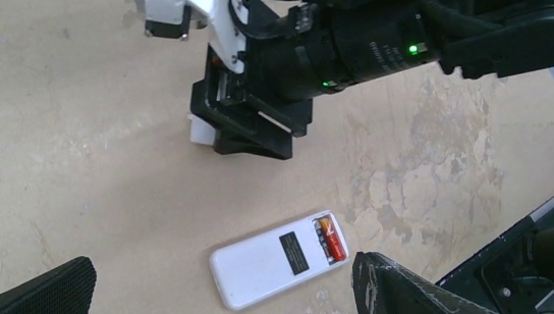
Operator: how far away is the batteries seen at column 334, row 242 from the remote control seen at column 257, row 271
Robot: 0.088 metres
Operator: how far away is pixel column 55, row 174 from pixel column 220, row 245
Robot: 0.150 metres
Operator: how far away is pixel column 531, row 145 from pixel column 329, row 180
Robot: 0.328 metres
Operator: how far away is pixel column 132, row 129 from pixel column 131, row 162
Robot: 0.031 metres
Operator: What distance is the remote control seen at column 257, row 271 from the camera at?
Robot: 0.369 metres
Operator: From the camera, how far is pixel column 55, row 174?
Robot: 0.346 metres
